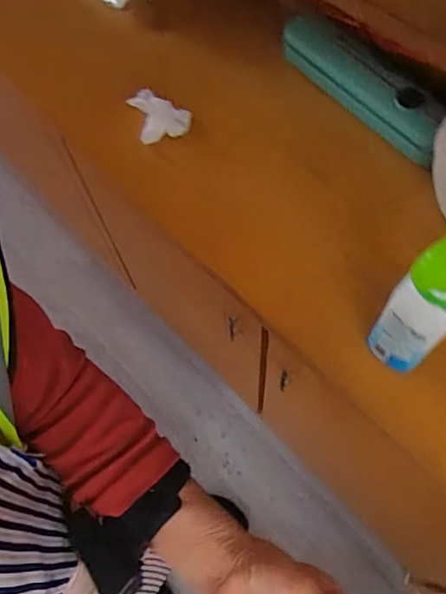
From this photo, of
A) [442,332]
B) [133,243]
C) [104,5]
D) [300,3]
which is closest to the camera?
[442,332]

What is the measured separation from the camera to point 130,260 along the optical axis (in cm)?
116.0

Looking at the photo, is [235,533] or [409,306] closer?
[235,533]

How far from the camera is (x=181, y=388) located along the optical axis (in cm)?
135.8

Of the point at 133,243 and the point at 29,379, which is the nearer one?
the point at 29,379

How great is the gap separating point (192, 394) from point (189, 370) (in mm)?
67

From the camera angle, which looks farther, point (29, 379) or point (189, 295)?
point (189, 295)

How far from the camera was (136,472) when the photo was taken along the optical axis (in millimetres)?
360

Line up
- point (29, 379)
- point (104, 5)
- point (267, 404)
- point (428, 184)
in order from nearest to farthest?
point (29, 379), point (428, 184), point (104, 5), point (267, 404)

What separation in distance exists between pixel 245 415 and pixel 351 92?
82.8 centimetres

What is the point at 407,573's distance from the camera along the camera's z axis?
1099 millimetres

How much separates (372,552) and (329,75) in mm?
1056

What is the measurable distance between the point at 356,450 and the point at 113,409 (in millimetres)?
912

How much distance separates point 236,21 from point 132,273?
0.606 m

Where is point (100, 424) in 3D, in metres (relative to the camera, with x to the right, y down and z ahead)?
(-0.091, 0.095, 0.364)

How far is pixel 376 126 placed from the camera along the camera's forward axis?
2.259 ft

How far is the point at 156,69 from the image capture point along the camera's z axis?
87.5cm

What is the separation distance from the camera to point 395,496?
1.120 metres

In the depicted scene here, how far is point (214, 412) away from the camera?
51.19 inches

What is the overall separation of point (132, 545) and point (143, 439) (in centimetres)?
7.5

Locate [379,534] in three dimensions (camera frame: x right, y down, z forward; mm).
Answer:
(377, 573, 1138)

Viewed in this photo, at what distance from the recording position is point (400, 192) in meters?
0.688

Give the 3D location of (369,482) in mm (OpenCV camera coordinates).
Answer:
(353, 447, 1141)
